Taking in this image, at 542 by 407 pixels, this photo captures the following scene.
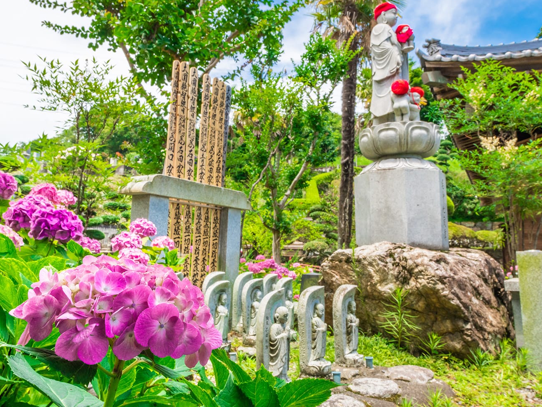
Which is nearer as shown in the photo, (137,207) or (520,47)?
(137,207)

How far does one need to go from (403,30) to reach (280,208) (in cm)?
412

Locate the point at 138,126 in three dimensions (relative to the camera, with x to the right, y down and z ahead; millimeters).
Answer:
(-2042, -1181, 5966)

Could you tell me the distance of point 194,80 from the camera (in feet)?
15.1

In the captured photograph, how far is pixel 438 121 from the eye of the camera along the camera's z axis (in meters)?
15.6

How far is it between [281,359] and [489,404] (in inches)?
61.9

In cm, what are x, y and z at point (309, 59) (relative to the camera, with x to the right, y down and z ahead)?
(72, -278, 775)

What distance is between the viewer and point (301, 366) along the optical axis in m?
3.31

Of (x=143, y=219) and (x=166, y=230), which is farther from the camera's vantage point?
(x=166, y=230)

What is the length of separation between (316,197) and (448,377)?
1291 centimetres

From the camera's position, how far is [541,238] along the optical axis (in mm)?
8058

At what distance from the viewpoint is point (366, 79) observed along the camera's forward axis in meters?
13.7

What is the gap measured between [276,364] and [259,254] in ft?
25.2

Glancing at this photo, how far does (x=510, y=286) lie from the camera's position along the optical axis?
4246mm

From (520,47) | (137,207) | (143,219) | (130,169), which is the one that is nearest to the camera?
(143,219)

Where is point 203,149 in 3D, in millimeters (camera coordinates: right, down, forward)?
(-813, -652, 4706)

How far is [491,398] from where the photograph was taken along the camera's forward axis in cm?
327

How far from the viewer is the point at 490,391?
3.45 meters

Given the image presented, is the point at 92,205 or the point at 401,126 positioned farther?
the point at 401,126

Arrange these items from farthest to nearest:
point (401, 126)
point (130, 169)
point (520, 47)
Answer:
point (130, 169) → point (520, 47) → point (401, 126)

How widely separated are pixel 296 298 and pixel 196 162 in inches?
95.7

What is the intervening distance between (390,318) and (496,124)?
466cm

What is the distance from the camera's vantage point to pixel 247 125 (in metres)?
8.49
